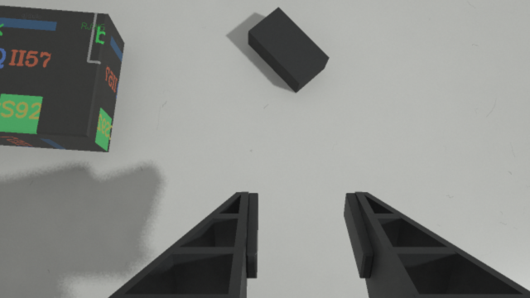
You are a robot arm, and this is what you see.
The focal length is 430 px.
(1) Quick one: lateral offset from the jaws to the surface at (x=150, y=218)? Tell me briefly.
Solution: 2.4 inches to the left or so.
(2) From the wrist cam's point of view, where is the box located at (x=58, y=78) relative to the gripper's aim, horizontally and vertically? Tell me briefly.
Solution: Go 3.7 inches to the left and 0.4 inches up.
(3) fingers -> the surface at (x=420, y=35): lateral, vertical, depth? Tell me briefly.
Solution: Looks like 2.7 inches to the right, 0.6 inches up and 4.9 inches forward.
(4) How far is the surface at (x=503, y=40) displaced sideways from the gripper fingers? Tell me briefly.
Solution: For the surface at (x=503, y=40): 4.4 inches to the right.
(5) Give the up/down error between the gripper's forward axis and the block located at (x=287, y=50), measured in the wrist camera view. Tell me briefly.
Solution: I'd say 0.5 inches up.
(6) how much further does the gripper need to advance to be level with the box located at (x=58, y=78)
Tell me briefly.
Solution: About 2.8 inches along the axis.
